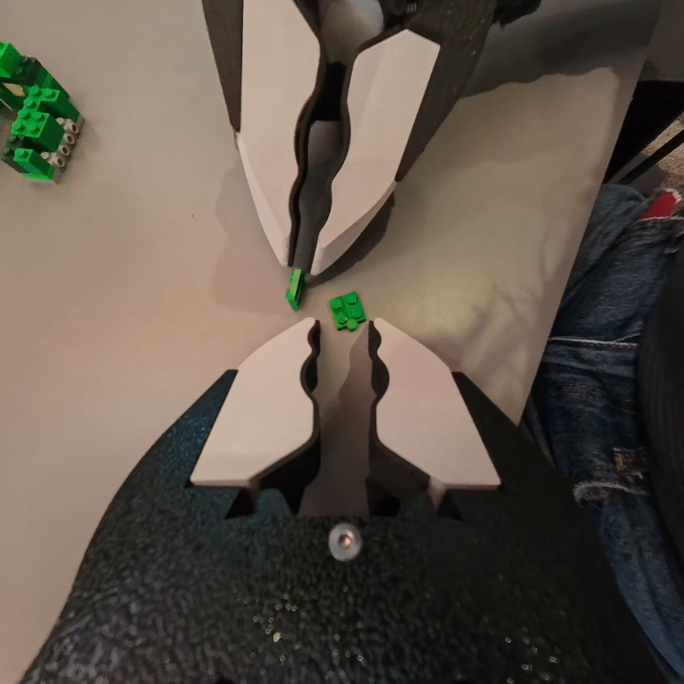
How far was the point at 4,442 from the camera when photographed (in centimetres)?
13.5

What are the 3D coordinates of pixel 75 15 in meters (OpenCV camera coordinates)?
(-0.182, -0.223, 0.196)

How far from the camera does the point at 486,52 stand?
18.8cm

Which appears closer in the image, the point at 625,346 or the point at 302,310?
the point at 302,310

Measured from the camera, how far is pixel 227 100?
0.103m

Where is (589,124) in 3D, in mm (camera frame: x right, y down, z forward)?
(151, -132, 175)

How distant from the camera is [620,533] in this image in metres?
0.172

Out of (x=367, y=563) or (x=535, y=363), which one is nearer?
(x=367, y=563)

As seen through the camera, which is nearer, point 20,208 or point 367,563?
point 367,563

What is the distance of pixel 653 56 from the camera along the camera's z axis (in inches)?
9.66

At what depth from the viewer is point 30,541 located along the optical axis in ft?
0.412

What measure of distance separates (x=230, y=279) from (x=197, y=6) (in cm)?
20.6

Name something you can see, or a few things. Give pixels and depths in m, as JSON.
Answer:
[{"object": "grey table", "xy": [111, 333], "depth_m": 0.147}, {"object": "small green plate", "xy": [348, 309], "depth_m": 0.146}, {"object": "held plate", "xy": [296, 288], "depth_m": 0.134}]

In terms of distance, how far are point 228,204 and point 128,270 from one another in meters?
0.065

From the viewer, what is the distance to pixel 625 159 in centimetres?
34.3

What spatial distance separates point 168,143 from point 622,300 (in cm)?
31.0

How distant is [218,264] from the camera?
156 millimetres

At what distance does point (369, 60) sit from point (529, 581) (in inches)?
5.66
